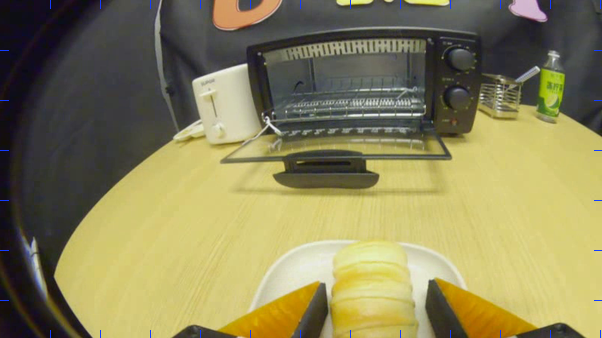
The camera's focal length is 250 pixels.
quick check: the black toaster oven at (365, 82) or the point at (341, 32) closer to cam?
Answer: point at (341, 32)
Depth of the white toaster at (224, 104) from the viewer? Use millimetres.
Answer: 419
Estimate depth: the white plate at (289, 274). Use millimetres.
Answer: 170
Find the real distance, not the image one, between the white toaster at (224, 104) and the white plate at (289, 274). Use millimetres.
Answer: 357
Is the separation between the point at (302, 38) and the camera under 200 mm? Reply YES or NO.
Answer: NO.
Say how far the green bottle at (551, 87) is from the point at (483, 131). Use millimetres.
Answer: 254
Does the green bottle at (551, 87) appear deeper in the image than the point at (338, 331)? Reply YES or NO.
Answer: YES.
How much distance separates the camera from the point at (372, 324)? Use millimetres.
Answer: 91
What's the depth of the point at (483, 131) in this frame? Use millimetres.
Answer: 339
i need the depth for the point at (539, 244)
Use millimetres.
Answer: 121
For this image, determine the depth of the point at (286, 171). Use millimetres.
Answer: 266
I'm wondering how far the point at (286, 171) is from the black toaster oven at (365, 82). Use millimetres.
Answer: 372
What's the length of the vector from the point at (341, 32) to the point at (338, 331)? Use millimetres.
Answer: 351
